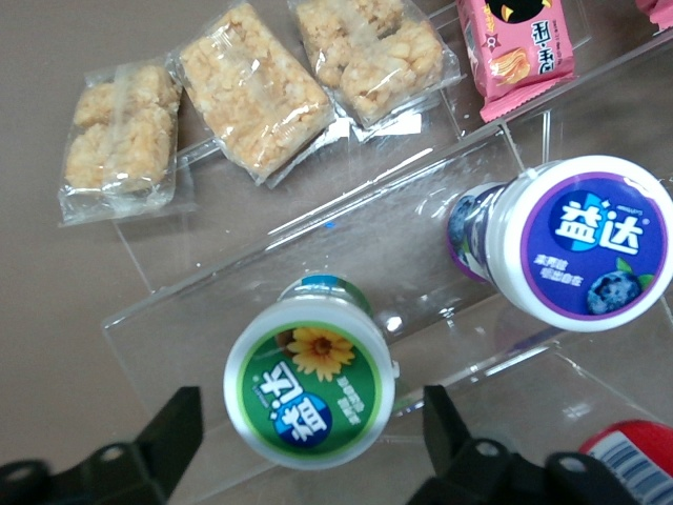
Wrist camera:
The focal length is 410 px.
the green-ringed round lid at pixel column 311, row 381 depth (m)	0.12
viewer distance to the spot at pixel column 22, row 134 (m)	0.29
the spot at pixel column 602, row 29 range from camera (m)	0.28
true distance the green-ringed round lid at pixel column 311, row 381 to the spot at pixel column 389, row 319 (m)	0.17
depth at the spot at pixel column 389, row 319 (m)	0.29
